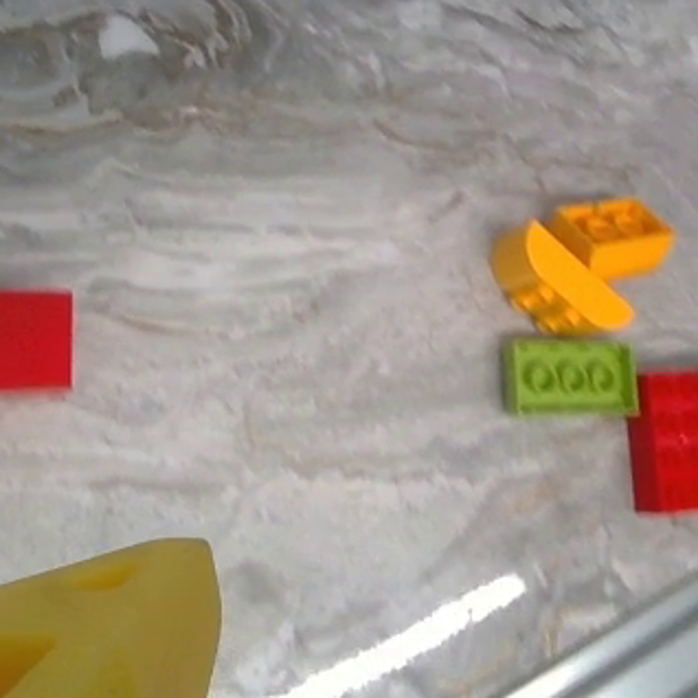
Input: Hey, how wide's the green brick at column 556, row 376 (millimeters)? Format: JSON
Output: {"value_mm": 31}
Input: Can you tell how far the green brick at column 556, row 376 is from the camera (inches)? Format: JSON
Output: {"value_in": 14.8}
